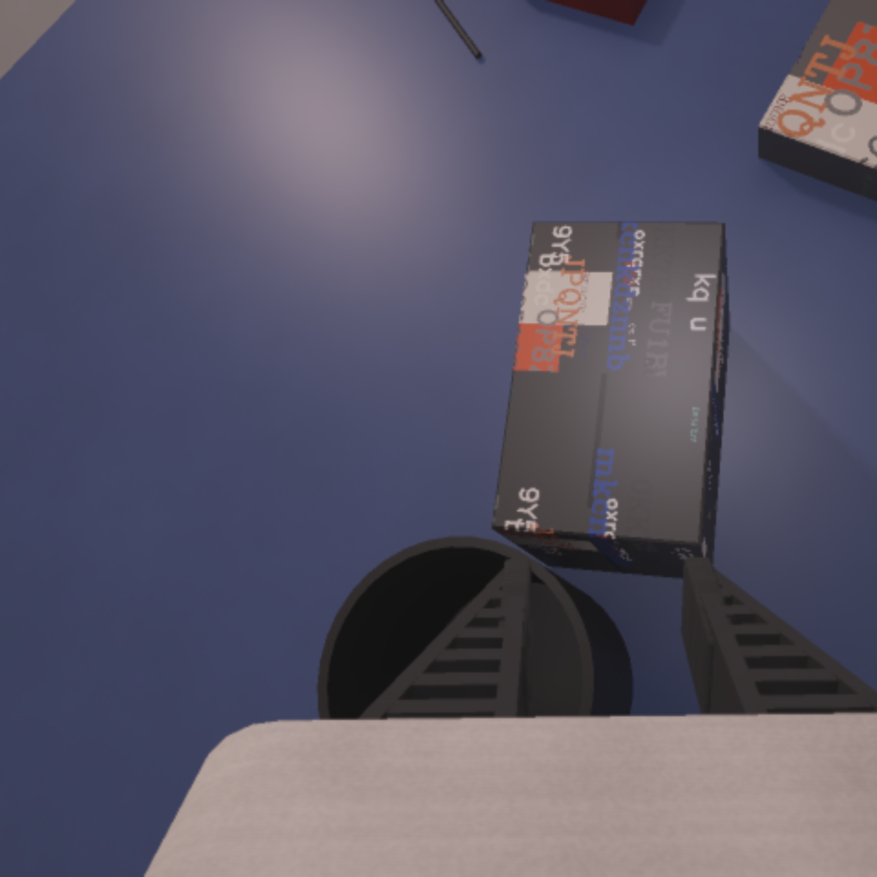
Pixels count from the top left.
<question>Operator check: the spot at (x=304, y=616) left or right of TCP?
A. right
B. left</question>
<answer>B</answer>
<question>Compute the lateral displacement of the box at pixel (x=618, y=397) from the center of the fingertips. Answer in millimetres.</question>
<answer>9 mm to the right.</answer>
<question>How big a vertical shift, in the tool frame, aims the gripper at the box at pixel (x=618, y=397), in millimetres?</question>
<answer>9 mm up.</answer>
<question>Up or down from the gripper's aim in the wrist cam: how far to the spot at (x=651, y=94)?
A. 95 mm down
B. 95 mm up</question>
<answer>B</answer>
<question>How far is the box at pixel (x=618, y=397) in front of your fingers, counting only the direction they point?
A. 56 mm
B. 99 mm</question>
<answer>B</answer>
<question>How far apart sideways are the gripper tips and the spot at (x=112, y=359), and in what direction?
A. 208 mm to the right
B. 208 mm to the left</question>
<answer>B</answer>
